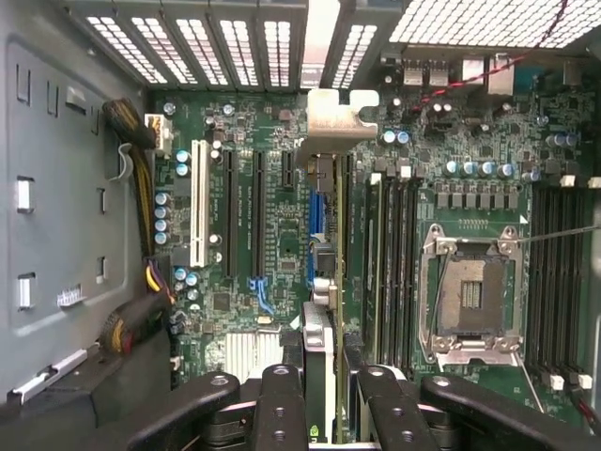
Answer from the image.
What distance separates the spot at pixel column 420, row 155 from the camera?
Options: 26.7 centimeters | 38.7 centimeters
26.7 centimeters
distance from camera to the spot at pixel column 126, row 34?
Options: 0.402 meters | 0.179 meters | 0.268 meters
0.179 meters
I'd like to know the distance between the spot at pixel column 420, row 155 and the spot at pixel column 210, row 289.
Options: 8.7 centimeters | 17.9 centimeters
17.9 centimeters
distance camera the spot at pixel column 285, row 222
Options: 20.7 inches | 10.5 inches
10.5 inches
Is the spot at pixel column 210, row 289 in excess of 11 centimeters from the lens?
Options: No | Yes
Yes
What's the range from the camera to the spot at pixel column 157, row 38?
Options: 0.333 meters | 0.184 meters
0.184 meters
